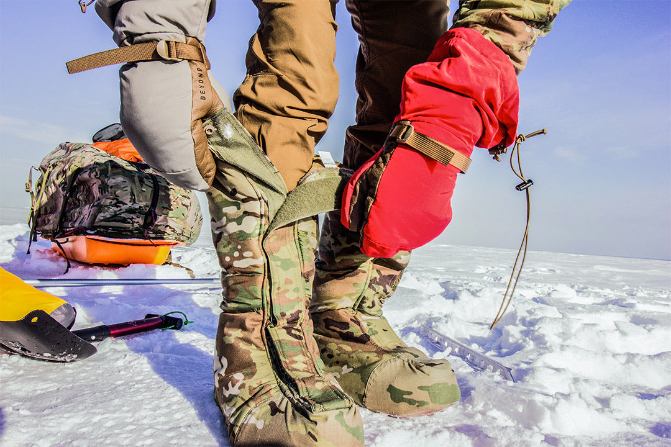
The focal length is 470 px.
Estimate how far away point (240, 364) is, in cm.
62.3
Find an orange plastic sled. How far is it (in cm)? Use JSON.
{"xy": [112, 249], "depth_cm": 174.1}
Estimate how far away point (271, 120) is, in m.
0.65
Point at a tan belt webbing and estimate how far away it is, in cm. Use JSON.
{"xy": [140, 55], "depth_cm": 58.6}
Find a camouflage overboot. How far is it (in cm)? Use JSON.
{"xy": [370, 331], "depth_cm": 77.7}
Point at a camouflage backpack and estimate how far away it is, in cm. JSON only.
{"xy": [108, 199], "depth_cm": 163.5}
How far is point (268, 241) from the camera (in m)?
0.65
